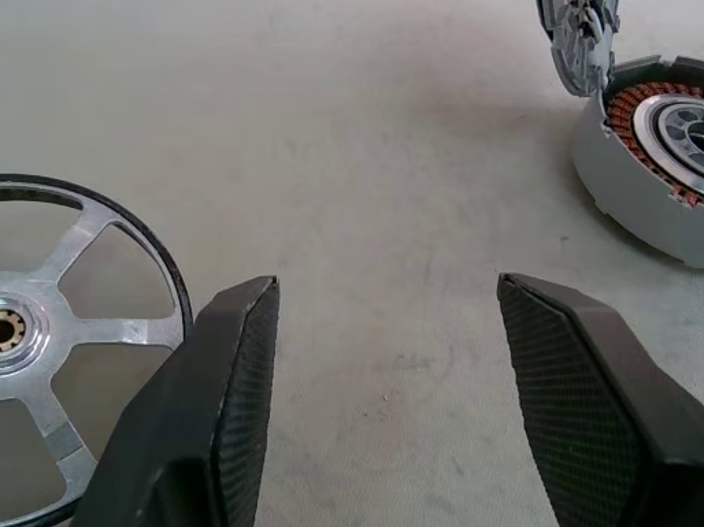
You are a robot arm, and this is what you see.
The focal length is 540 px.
From the viewpoint of this photo, the surface at (278,208) is eighteen centimetres away.
From the viewpoint of this photo, the surface at (507,166) is twenty-one centimetres away.
From the viewpoint of this photo, the surface at (610,82) is twenty-two centimetres away.
From the viewpoint of this photo, the surface at (475,174) is twenty-one centimetres away.
From the viewpoint of this photo, the surface at (593,273) is nineteen centimetres away.
From the viewpoint of this photo, the surface at (495,210) is twenty centimetres away.
The surface at (285,99) appears at a camera distance of twenty-one centimetres.
